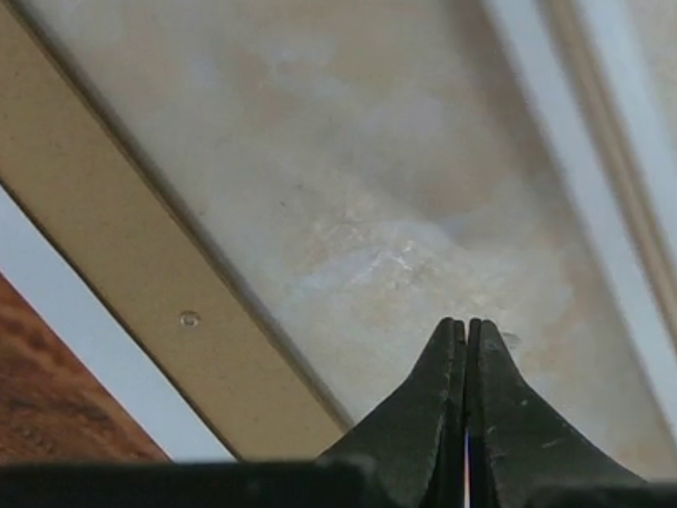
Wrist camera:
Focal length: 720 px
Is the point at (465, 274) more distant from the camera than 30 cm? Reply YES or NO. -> NO
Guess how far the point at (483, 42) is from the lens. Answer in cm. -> 14 cm
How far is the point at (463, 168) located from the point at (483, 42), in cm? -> 3 cm
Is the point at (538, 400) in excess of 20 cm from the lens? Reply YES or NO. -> NO
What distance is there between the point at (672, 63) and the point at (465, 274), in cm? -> 7 cm
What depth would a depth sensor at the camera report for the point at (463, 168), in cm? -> 16 cm
